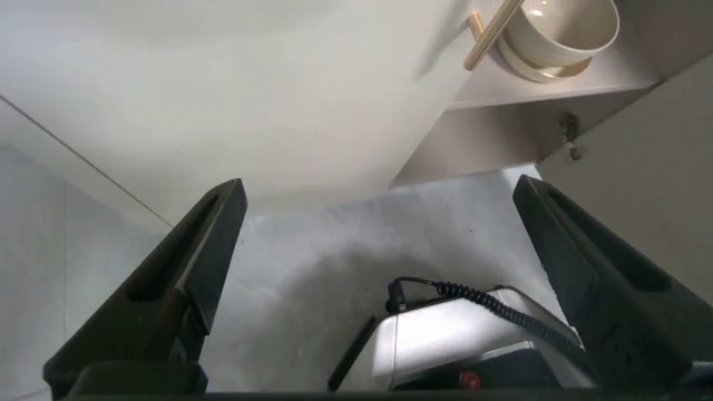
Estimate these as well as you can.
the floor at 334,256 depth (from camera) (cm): 77.5
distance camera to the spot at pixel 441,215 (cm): 85.0
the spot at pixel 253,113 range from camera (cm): 32.1
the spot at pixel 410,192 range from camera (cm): 84.9
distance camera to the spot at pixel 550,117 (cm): 75.2
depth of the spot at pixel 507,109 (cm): 82.1
